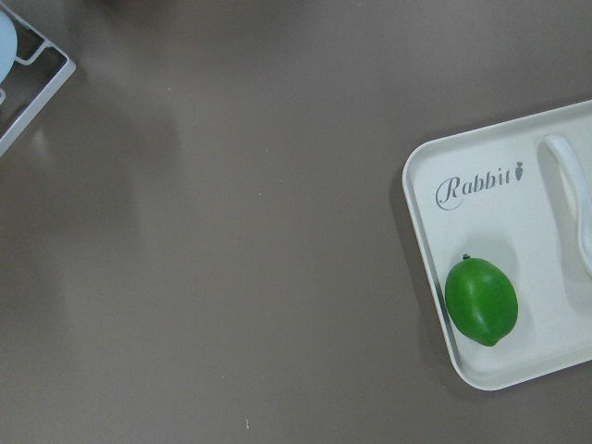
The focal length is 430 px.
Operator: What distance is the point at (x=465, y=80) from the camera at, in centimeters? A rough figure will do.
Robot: It's roughly 40cm from the lens.
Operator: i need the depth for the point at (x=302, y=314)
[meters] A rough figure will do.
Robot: It's about 0.37m away.
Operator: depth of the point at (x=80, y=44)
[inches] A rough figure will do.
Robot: Roughly 15in from the viewpoint.
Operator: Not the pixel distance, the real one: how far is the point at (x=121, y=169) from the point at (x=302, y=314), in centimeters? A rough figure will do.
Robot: It comes to 20cm.
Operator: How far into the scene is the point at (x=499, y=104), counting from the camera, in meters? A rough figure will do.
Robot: 0.40m.
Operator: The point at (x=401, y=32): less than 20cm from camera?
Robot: No.
